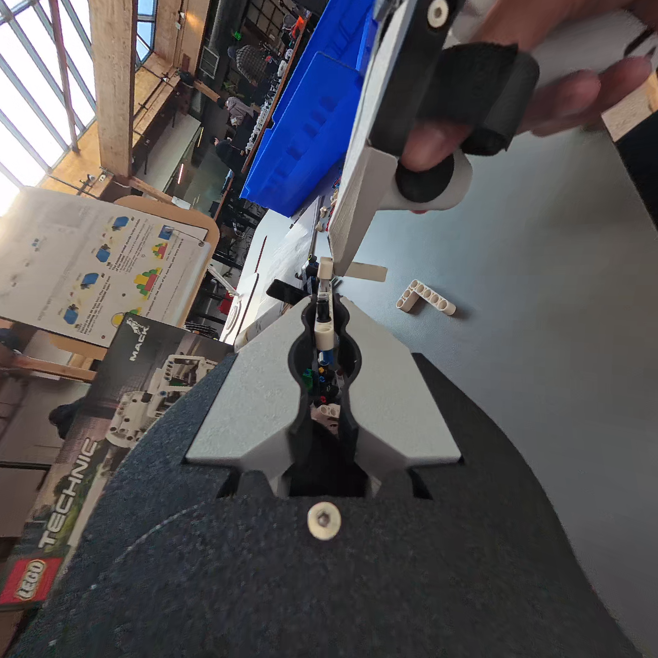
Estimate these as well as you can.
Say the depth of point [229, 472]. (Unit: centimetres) Maybe 6 centimetres.
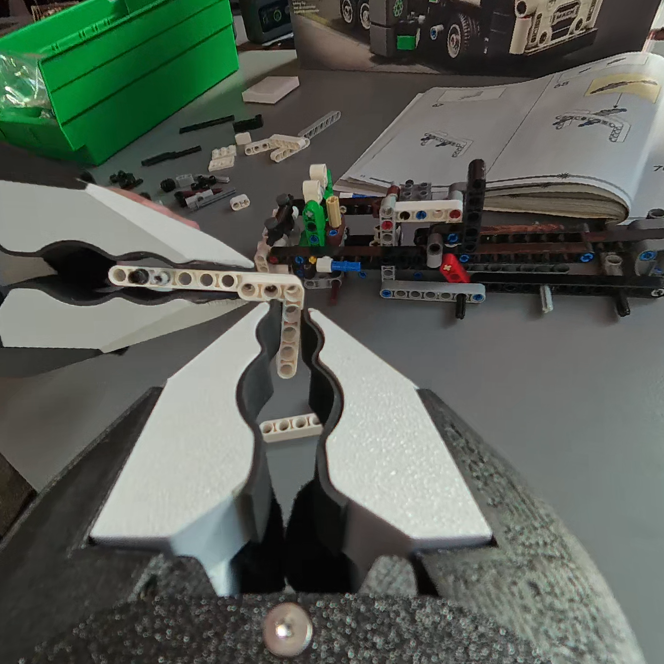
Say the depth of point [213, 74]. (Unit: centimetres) Maybe 53 centimetres.
